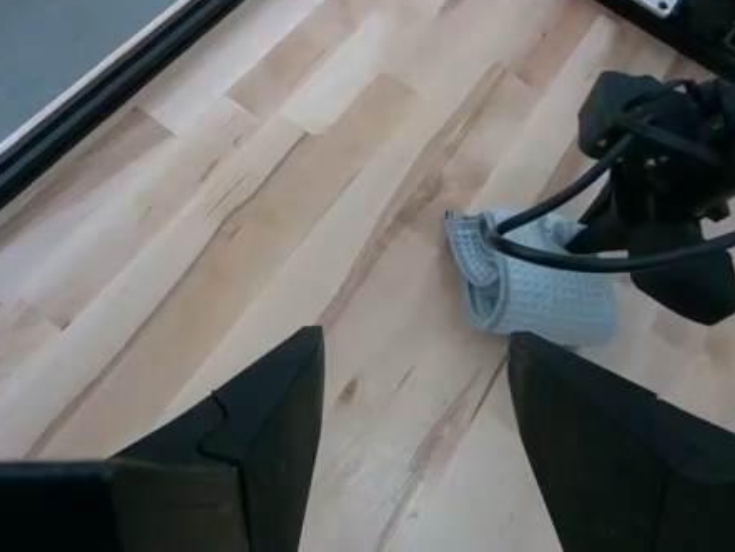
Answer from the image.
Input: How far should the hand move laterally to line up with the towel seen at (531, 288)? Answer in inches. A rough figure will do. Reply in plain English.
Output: My estimate is 4 in right.
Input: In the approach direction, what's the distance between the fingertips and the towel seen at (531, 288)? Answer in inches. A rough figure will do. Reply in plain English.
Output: 9 in more.
